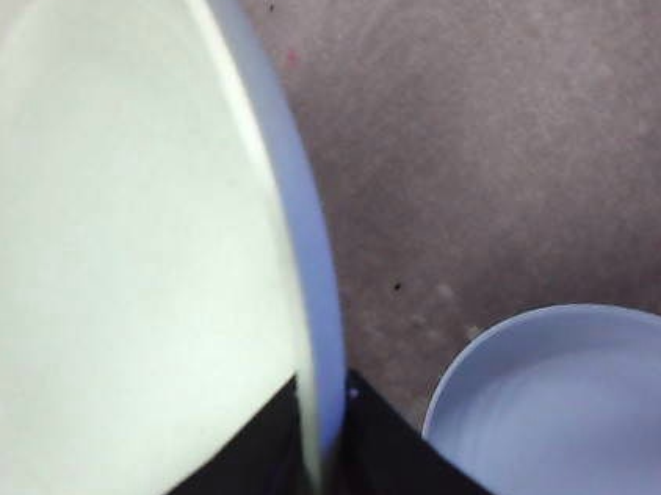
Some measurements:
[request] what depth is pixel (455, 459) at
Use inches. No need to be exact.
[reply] ~14 in.
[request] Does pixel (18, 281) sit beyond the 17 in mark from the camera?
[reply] No.
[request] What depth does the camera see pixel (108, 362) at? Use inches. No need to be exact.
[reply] ~7 in.
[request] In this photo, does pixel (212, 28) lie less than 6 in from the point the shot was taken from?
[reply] Yes.
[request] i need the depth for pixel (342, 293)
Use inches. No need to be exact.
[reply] ~17 in.
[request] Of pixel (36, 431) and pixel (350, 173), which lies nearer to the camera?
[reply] Pixel (36, 431).
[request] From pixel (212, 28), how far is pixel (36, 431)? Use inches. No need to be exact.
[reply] ~6 in.
